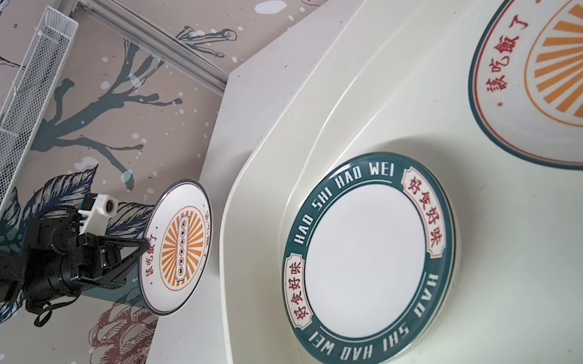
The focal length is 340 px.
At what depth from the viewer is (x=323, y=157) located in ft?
1.353

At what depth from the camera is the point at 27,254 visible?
492 mm

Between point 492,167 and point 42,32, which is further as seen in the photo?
point 42,32

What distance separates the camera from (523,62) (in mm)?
290

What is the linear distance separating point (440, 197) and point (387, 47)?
16.5 centimetres

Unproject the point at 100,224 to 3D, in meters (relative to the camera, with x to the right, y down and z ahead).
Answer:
(-0.315, 0.067, 0.535)

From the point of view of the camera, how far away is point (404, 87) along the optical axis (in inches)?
14.76

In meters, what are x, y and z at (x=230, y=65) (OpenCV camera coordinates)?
(-0.150, -0.256, 0.834)

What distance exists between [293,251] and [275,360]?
10.6 cm

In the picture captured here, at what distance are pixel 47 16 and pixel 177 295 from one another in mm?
517

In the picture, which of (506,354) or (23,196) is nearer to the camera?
(506,354)

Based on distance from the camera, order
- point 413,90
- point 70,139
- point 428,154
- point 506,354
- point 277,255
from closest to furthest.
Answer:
point 506,354
point 428,154
point 413,90
point 277,255
point 70,139

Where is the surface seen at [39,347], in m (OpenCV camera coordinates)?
(-0.493, 0.303, 0.607)

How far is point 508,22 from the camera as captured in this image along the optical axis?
0.313 m

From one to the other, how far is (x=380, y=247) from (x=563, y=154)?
0.450 ft

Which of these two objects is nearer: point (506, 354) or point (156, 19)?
point (506, 354)

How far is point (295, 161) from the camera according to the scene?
16.19 inches

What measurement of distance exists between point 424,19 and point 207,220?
1.050 ft

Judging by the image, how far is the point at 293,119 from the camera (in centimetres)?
38.2

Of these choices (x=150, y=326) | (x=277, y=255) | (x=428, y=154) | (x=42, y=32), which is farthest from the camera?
(x=150, y=326)

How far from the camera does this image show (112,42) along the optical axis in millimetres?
746

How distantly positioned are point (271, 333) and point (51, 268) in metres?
0.382

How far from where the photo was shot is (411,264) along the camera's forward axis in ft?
0.894
